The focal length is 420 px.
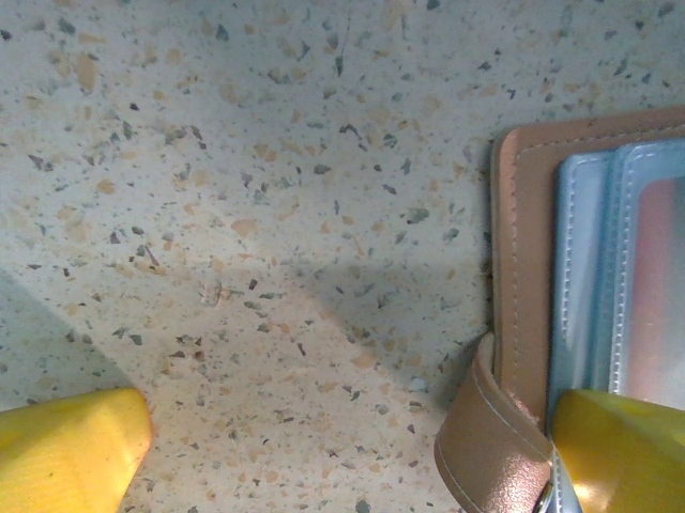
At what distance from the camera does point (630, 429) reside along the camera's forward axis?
7.0 cm

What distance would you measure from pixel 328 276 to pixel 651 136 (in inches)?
2.70

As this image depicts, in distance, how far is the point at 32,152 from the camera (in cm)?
7.5

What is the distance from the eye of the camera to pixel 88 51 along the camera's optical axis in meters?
0.071

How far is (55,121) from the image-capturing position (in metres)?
0.074

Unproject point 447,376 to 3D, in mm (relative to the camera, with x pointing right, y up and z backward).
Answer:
(24, -27, -93)

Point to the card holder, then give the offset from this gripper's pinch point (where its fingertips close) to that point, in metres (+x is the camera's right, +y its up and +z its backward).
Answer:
(524, 267), offset (0.036, 0.032, 0.009)

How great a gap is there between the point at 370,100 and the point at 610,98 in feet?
0.150

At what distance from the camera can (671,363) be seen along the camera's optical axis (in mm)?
91

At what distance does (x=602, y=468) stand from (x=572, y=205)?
1.97 inches

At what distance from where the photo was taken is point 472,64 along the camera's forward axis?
75 millimetres

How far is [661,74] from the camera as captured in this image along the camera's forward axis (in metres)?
0.078

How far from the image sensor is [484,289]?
0.087 meters

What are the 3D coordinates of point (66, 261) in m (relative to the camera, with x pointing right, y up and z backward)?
(-0.054, -0.001, -0.081)

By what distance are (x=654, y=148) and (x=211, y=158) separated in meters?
0.082
